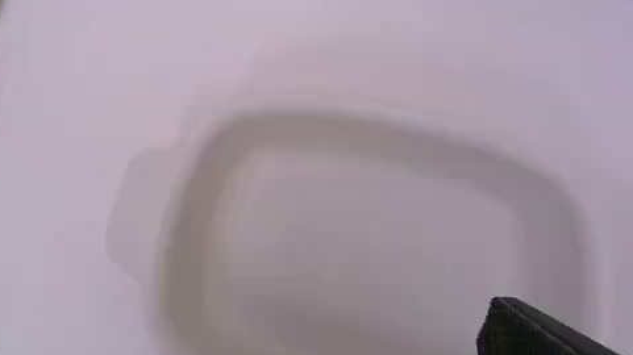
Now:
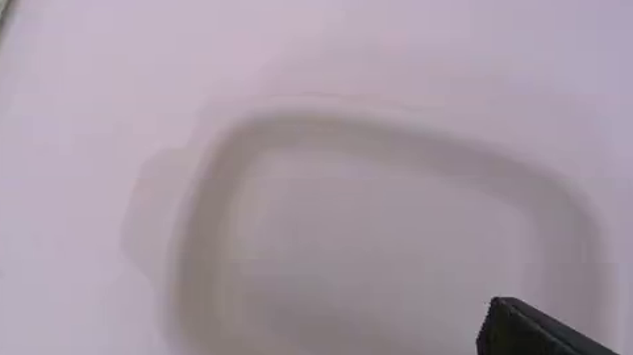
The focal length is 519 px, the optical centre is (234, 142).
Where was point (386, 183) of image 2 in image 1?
[373, 179]
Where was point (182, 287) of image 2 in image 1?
[170, 286]
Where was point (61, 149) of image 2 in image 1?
[48, 149]
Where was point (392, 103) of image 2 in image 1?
[379, 99]
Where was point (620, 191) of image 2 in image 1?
[606, 183]
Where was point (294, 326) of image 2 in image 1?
[282, 323]
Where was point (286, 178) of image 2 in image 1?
[273, 175]
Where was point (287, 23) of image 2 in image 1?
[273, 20]
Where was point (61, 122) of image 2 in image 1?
[48, 123]
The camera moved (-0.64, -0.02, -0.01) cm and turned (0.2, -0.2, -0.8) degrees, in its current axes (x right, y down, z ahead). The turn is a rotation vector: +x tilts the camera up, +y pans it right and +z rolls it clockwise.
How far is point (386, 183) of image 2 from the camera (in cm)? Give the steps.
Match in image 1: (373, 179)
Lens distortion: small
With the camera's turn undone = (373, 179) rotated by (-0.2, 0.2, 0.8) degrees = (374, 183)
Parallax in x = 374 - 386 = -12 px
Pixels from centre = 374 - 234 = 140 px
Depth = (focal length * move right - pixels from centre * move ahead) / parallax = (519 * (-0.64) - 140 * (-0.01)) / (-12) = (-332.16 - (-1.4)) / (-12) = -330.76 / (-12) = 27.6 cm
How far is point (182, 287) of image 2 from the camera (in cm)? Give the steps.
Match in image 1: (170, 286)
Lens distortion: small
With the camera's turn undone = (170, 286) rotated by (-0.2, 0.2, 0.8) degrees = (170, 287)
Parallax in x = 170 - 182 = -12 px
Pixels from centre = 170 - 234 = -64 px
Depth = (focal length * move right - pixels from centre * move ahead) / parallax = (519 * (-0.64) - (-64) * (-0.01)) / (-12) = (-332.16 - 0.64) / (-12) = -332.8 / (-12) = 27.7 cm
